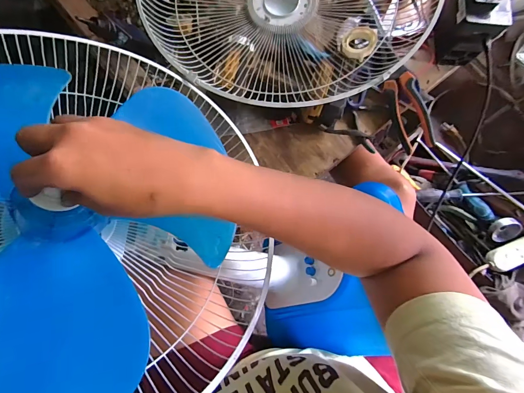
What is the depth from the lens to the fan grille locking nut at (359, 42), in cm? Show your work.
Edge pixels: (340, 44), (377, 44)
Actual size across the line of sight ≈ 5.5 cm
Apparent size = 377 - 340 = 37 px
Focal length ≈ 300 px
Distance = focal length * actual size / apparent size = 300 * 5.5 / 37 = 44.6 cm
